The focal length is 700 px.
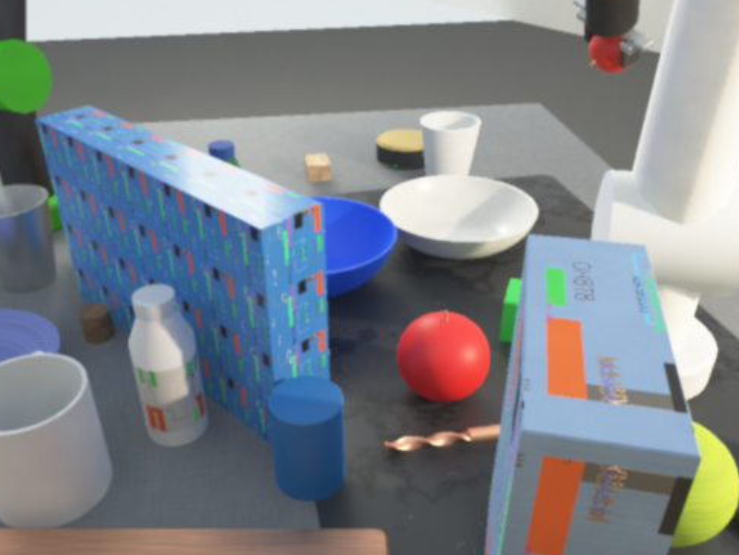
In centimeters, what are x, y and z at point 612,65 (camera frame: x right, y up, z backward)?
(32.2, 28.2, -96.0)

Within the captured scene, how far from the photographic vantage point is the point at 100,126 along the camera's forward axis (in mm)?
603

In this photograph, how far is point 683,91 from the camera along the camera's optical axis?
0.476m

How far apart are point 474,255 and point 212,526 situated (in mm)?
410

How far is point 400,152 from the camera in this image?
3.293ft

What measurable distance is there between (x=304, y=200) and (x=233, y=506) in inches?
8.72

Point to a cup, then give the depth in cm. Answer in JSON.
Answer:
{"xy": [16, 235], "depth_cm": 68.7}

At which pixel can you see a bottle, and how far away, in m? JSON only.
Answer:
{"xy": [166, 368], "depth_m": 0.497}

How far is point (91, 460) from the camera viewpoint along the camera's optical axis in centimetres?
47.0

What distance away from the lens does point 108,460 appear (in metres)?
0.500

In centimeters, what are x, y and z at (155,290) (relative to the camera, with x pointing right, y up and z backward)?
(-15.5, -0.9, -49.7)

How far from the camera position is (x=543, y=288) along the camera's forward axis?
333 millimetres

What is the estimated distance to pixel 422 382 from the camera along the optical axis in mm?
553

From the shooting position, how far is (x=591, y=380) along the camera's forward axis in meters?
0.274

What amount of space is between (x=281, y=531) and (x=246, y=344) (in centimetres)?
13.3

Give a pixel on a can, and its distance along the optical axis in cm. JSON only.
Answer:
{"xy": [400, 149], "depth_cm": 100.3}
